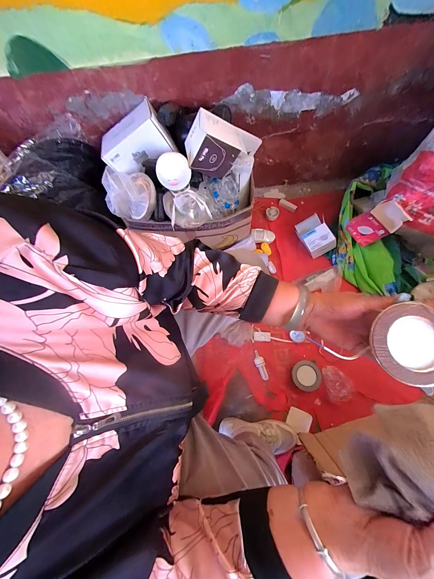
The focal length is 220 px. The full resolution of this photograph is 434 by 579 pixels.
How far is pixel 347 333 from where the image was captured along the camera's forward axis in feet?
1.06

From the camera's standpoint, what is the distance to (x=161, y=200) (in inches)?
26.48

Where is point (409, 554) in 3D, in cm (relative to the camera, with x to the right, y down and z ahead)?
(15.8, 21.7, 18.2)

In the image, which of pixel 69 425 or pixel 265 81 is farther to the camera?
pixel 265 81

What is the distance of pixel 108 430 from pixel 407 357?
1.108 ft

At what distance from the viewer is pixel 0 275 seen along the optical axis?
148mm

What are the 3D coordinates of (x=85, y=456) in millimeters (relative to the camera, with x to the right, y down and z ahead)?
(-107, 136, 181)

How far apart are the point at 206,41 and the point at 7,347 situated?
0.80 m

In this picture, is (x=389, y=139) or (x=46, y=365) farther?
(x=389, y=139)

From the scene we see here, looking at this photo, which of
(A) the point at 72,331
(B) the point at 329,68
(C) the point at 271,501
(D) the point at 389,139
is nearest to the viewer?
(A) the point at 72,331

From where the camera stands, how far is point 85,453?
182mm

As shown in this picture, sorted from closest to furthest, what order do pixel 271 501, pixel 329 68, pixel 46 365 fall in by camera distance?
pixel 46 365, pixel 271 501, pixel 329 68

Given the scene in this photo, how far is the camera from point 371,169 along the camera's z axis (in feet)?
3.11

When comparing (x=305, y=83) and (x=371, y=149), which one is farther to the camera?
(x=371, y=149)

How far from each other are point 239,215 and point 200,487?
672 mm

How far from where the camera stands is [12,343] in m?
0.15

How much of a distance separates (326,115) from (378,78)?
0.498 feet

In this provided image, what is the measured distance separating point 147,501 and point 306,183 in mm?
1192

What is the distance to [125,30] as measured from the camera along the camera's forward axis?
1.770 feet

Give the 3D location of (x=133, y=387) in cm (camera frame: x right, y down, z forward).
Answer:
(-8.4, 10.0, 22.5)

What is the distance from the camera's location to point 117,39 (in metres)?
0.56

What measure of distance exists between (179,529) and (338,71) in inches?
41.90

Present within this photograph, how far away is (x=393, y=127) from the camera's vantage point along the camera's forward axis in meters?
0.82
